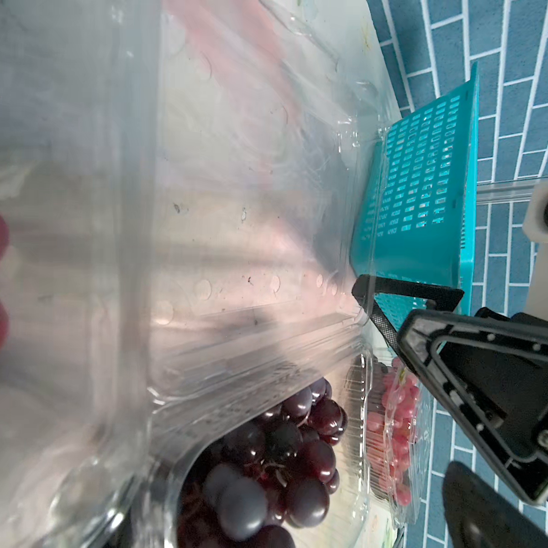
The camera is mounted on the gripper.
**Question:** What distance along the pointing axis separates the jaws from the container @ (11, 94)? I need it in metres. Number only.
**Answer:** 0.046

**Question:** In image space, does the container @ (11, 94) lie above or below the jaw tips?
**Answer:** above

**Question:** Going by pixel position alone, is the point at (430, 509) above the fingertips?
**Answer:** no

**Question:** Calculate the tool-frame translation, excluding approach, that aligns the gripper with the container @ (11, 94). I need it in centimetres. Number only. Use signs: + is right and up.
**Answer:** -8.5, 9.6

